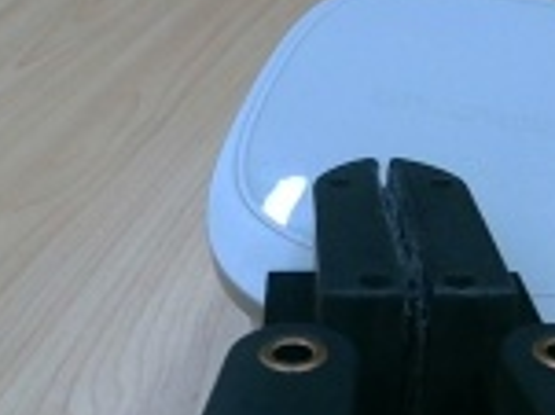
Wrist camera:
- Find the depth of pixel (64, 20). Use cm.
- 39.6 cm
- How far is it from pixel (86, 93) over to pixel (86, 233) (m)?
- 0.084 m
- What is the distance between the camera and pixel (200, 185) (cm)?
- 30.5 cm
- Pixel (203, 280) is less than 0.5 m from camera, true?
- yep
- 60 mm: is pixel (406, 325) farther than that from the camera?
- yep
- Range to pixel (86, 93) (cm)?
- 35.2 cm
